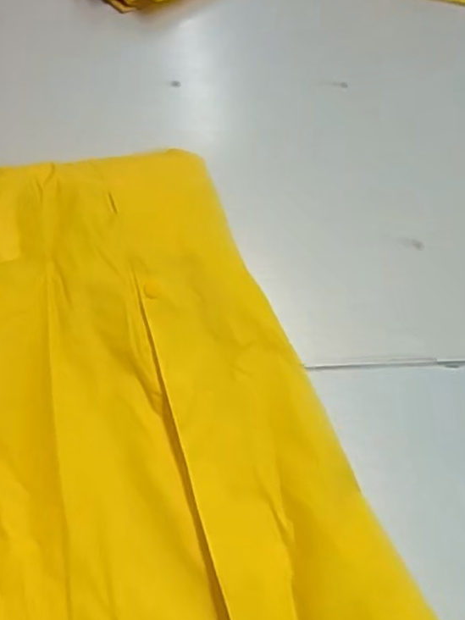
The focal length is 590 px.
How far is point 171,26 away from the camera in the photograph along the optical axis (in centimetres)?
74.9

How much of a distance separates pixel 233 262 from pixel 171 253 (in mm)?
50

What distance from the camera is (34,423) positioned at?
39.4 centimetres

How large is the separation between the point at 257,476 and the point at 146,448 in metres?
0.072

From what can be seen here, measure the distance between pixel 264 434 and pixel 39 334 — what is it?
163mm

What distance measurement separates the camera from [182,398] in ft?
1.379

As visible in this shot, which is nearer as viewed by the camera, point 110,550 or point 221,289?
point 110,550

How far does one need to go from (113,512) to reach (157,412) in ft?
0.211

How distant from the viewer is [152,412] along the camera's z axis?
41.8cm

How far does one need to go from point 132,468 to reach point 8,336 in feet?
0.382

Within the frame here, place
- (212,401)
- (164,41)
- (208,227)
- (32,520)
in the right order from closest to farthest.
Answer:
(32,520) → (212,401) → (208,227) → (164,41)

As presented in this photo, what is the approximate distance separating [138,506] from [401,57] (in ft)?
2.361

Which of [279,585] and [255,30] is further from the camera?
[255,30]

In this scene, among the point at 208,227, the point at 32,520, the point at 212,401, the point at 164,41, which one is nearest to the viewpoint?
the point at 32,520

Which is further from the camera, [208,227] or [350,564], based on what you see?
[208,227]

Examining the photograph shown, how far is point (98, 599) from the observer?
0.382 meters

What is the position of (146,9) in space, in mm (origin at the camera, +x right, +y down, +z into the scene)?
(-113, -407, 729)

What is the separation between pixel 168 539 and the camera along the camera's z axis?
1.316 ft

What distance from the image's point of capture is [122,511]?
400 millimetres

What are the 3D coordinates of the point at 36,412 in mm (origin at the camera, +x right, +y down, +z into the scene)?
(-130, 66, 395)

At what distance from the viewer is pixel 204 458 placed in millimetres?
416

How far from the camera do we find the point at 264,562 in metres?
0.407

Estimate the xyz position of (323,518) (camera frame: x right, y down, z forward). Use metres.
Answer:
(0.051, 0.121, 0.421)
